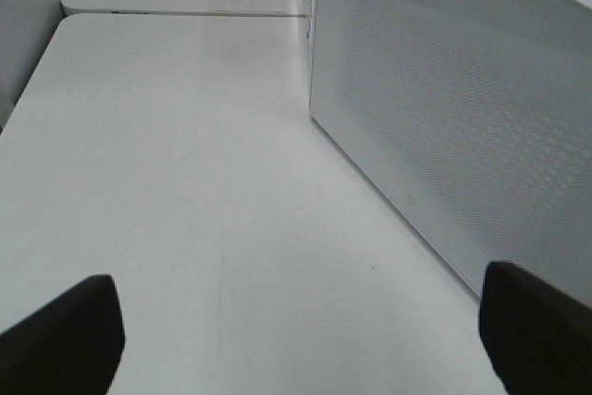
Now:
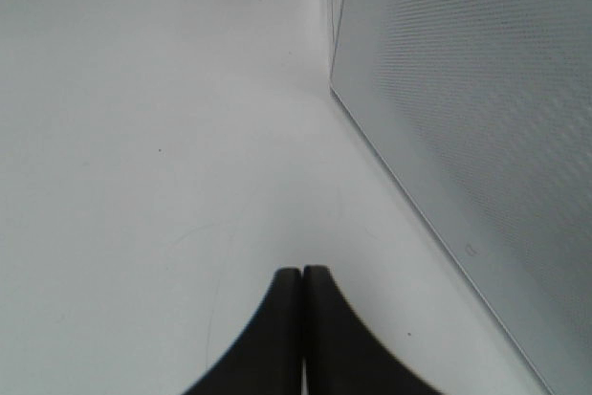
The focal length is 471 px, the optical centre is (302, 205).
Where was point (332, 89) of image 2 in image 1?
[311, 116]
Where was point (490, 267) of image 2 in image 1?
[426, 209]
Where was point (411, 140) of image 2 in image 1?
[365, 128]
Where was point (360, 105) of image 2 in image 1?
[330, 117]
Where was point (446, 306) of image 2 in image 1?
[400, 251]
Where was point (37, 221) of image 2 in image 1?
[90, 200]
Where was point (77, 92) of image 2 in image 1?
[122, 121]
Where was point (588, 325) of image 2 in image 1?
[485, 217]
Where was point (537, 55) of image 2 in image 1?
[421, 36]
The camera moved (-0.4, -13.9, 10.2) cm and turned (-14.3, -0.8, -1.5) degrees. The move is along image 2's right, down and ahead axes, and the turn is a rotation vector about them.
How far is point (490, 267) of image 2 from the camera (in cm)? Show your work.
In image 1: (426, 209)
Lens distortion: small
Without the rotation = (426, 209) rotated by (14.3, 0.8, 1.5) degrees = (438, 92)
Shift in y = 92 - 267 = -175 px
Pixels from centre = 92 - 205 = -113 px
Depth = (focal length · move down - pixels from centre · move ahead) / shift = (471 · (-13.9) - (-113) · 10.2) / (-175) = (-6546.9 - (-1152.6)) / (-175) = -5394.3 / (-175) = 30.8 cm
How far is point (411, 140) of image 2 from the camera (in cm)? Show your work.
In image 1: (365, 128)
Lens distortion: small
Without the rotation = (365, 128) rotated by (14.3, 0.8, 1.5) degrees = (381, 1)
Shift in y = 1 - 140 = -139 px
Pixels from centre = 1 - 205 = -204 px
Depth = (focal length · move down - pixels from centre · move ahead) / shift = (471 · (-13.9) - (-204) · 10.2) / (-139) = (-6546.9 - (-2080.8)) / (-139) = -4466.1 / (-139) = 32.1 cm
